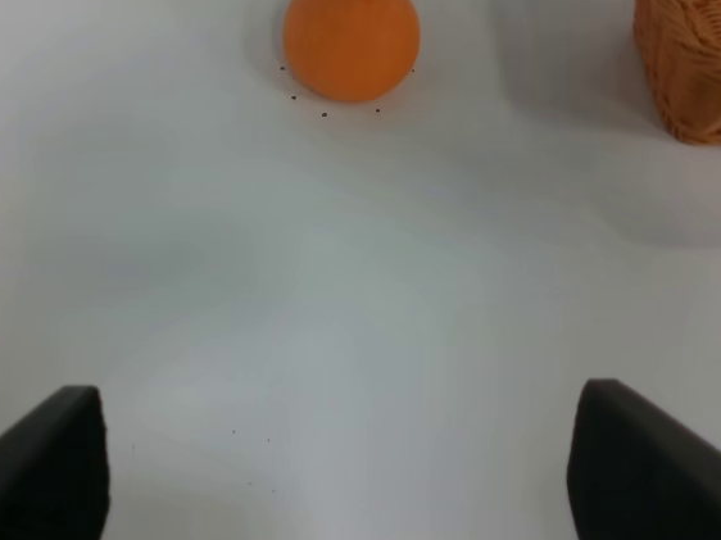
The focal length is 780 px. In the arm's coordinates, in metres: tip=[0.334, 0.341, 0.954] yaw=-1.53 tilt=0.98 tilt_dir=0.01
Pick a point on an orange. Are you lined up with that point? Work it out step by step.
Orange: pixel (352, 28)
Where the gripper would land, going straight down: below the picture
Gap right in the picture: about 0.026 m
Gap up in the picture: about 0.307 m
Picture right, in the arm's axes = (cos(yaw), sin(yaw)) = (cos(-1.53), sin(-1.53)) = (0.041, -0.999)
Picture up, in the arm's axes = (-sin(yaw), cos(yaw)) = (0.999, 0.041)
Move = gap right * picture right + gap up * picture up = 0.026 * (0.041, -0.999) + 0.307 * (0.999, 0.041) = (0.308, -0.013) m
Goal = tip + move = (0.334, 0.341) + (0.308, -0.013) = (0.642, 0.328) m
Length of the move = sqrt(0.308^2 + (-0.013)^2) = 0.308 m
Lined up (within 0.02 m)? 0.308 >= 0.02, so no
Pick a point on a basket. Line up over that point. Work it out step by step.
Basket: pixel (680, 39)
Where the gripper would land, going straight down: below the picture
Gap right in the picture: about 0.201 m
Gap up in the picture: about 0.283 m
Picture right, in the arm's axes = (cos(yaw), sin(yaw)) = (cos(-1.53), sin(-1.53)) = (0.041, -0.999)
Picture up, in the arm's axes = (-sin(yaw), cos(yaw)) = (0.999, 0.041)
Move = gap right * picture right + gap up * picture up = 0.201 * (0.041, -0.999) + 0.283 * (0.999, 0.041) = (0.291, -0.189) m
Goal = tip + move = (0.334, 0.341) + (0.291, -0.189) = (0.625, 0.152) m
Length of the move = sqrt(0.291^2 + (-0.189)^2) = 0.347 m
Lined up already (within 0.02 m)? 0.347 >= 0.02, so no
